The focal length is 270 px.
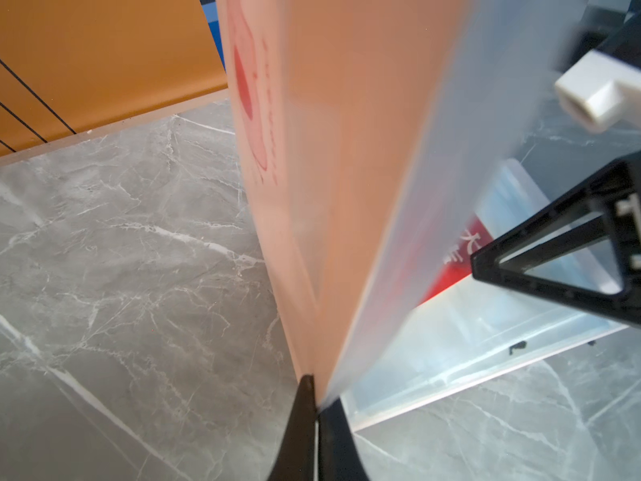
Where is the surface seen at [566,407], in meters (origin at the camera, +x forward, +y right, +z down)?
(0.168, 0.152, 0.096)

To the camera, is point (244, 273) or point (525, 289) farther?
point (244, 273)

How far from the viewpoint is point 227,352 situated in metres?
0.193

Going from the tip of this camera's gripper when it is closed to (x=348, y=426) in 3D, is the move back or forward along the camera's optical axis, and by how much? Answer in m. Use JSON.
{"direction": "back", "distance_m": 0.026}

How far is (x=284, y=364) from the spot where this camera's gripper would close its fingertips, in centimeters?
9.9

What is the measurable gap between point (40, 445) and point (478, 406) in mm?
283

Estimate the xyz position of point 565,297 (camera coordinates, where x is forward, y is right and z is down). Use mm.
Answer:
(128, 116, 25)

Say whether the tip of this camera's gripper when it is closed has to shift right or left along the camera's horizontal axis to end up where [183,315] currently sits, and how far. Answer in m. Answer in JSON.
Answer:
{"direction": "left", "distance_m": 0.105}

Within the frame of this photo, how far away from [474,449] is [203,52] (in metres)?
0.425

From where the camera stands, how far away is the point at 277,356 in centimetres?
19.0

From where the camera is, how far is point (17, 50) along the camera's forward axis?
0.842 ft

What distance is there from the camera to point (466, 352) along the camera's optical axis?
0.592 feet

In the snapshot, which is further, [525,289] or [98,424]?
[98,424]

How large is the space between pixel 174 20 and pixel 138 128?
0.114m

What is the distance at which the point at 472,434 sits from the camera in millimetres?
165

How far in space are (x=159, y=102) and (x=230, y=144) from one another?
140 mm

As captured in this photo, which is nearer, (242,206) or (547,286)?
(547,286)

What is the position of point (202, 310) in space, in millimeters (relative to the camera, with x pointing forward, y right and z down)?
(207, -90, 50)

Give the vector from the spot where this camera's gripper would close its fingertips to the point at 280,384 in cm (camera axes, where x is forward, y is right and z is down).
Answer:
(8.6, -2.6, 4.1)

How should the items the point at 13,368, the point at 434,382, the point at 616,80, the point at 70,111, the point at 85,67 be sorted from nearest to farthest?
the point at 616,80, the point at 434,382, the point at 13,368, the point at 85,67, the point at 70,111

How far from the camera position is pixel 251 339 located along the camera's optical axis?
0.196 m

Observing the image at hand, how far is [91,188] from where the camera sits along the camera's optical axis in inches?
10.52

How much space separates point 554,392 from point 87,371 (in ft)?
1.036

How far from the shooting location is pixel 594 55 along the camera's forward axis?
0.141m

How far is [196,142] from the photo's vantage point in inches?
11.23

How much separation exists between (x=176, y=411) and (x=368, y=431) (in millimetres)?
126

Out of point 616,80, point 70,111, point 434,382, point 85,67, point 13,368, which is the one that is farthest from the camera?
point 70,111
